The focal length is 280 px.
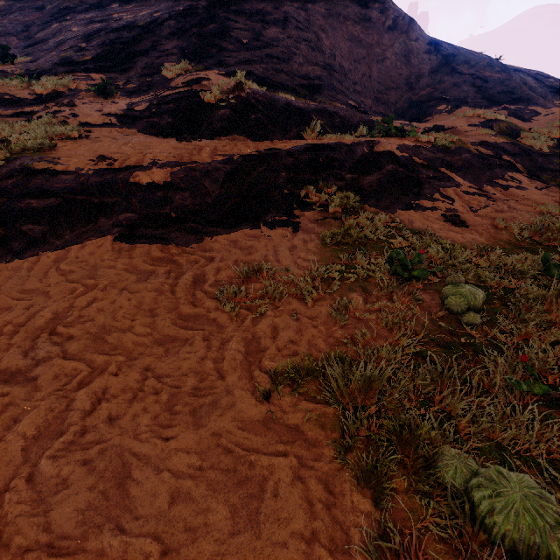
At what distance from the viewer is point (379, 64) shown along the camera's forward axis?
571 inches

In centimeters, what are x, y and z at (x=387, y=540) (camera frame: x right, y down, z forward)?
(44, 106, 114)

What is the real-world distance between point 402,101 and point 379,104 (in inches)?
61.8

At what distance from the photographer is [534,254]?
4.16 meters

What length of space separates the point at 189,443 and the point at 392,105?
17.2 m

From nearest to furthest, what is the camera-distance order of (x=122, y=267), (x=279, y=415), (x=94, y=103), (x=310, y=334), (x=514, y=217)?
1. (x=279, y=415)
2. (x=310, y=334)
3. (x=122, y=267)
4. (x=514, y=217)
5. (x=94, y=103)

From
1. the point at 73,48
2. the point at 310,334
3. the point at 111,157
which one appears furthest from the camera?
the point at 73,48

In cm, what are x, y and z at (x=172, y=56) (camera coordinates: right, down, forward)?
(-386, -806, 1009)

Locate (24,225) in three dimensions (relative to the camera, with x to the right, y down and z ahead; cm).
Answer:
(-367, -79, 403)

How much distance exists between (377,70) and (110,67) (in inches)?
485

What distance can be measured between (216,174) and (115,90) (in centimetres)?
654

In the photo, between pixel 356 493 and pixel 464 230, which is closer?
pixel 356 493

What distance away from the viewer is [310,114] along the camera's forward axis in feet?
27.0

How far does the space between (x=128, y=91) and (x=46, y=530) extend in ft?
36.2

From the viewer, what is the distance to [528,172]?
7.63 metres

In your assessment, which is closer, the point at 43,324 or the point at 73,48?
the point at 43,324

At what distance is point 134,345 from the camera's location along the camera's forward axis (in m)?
2.42

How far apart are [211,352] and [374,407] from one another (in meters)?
1.33

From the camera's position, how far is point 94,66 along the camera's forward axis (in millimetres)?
9945

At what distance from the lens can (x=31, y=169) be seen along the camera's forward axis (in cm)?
448

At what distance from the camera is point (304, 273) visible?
3.51 m

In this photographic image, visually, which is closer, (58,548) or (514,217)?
(58,548)

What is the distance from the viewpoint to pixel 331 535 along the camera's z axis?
1.21m
